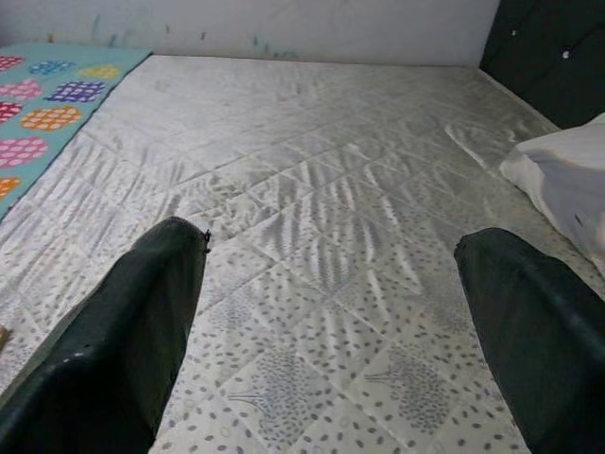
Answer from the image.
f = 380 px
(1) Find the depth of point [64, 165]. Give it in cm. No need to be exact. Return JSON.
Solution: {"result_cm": 76}
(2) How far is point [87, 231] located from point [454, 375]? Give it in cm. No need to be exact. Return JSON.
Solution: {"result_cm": 57}
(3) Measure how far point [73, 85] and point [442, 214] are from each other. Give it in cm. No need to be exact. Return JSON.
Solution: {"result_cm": 103}
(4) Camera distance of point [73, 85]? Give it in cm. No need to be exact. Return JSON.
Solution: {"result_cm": 107}
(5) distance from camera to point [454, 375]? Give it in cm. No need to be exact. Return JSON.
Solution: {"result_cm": 46}
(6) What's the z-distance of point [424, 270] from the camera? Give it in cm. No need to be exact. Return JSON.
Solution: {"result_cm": 59}
